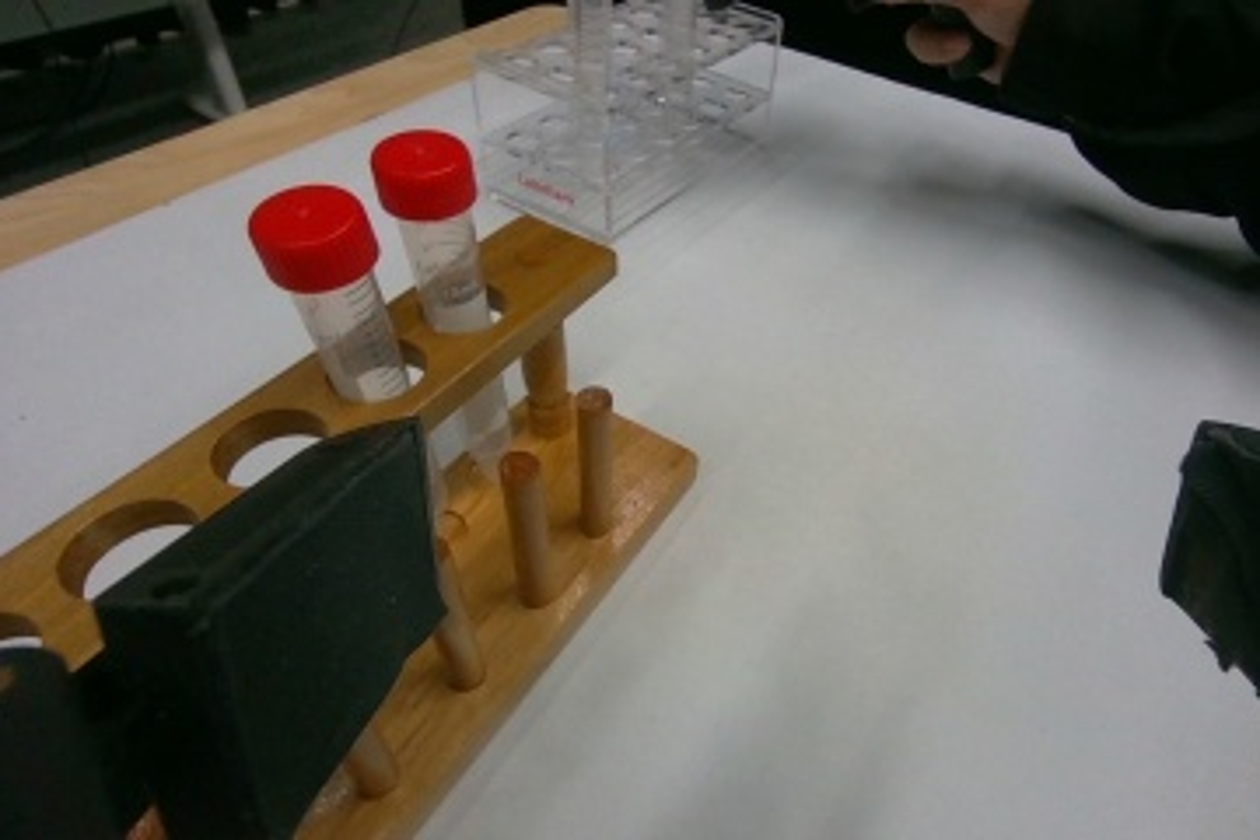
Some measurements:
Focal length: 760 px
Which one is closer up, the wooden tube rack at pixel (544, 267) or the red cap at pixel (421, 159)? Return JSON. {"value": "red cap"}
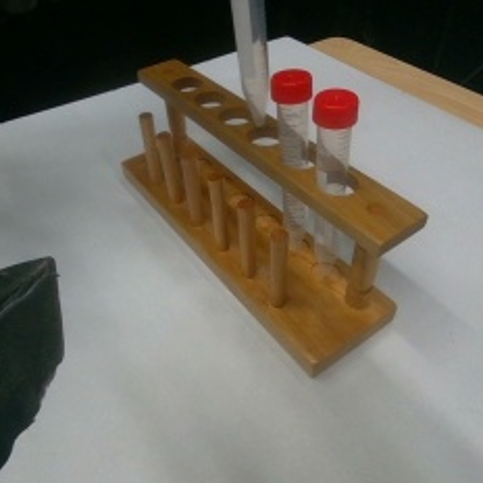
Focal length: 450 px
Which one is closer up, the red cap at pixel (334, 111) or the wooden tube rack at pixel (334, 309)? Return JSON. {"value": "red cap"}
